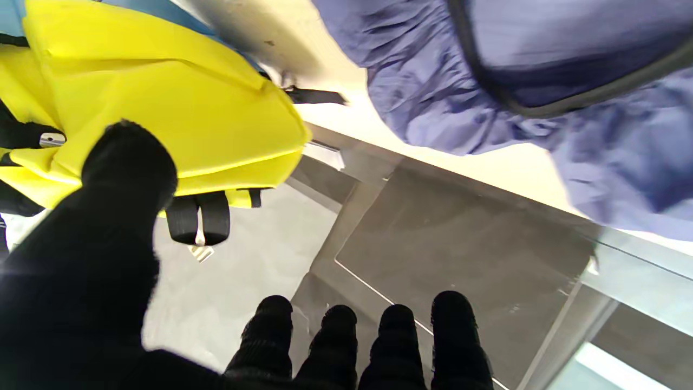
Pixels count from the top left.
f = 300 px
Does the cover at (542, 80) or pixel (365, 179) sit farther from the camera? Measured from the camera, the farther of the cover at (542, 80) and pixel (365, 179) is pixel (365, 179).
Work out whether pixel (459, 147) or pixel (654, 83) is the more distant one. Between pixel (459, 147) and pixel (654, 83), the one lying at greater depth is pixel (459, 147).
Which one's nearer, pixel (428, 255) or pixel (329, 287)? Of pixel (329, 287) and pixel (428, 255), the one nearer the lens is pixel (428, 255).
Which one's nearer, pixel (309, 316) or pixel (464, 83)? Looking at pixel (309, 316) and pixel (464, 83), the camera sits closer to pixel (464, 83).
